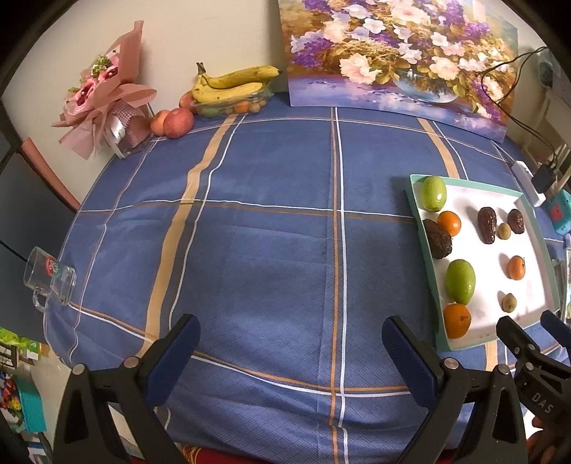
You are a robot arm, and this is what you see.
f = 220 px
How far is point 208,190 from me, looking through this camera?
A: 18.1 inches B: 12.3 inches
B
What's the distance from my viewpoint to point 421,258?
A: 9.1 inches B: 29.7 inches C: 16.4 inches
A
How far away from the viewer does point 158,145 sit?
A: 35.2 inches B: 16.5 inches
B
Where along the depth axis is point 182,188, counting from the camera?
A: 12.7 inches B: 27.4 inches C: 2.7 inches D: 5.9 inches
A
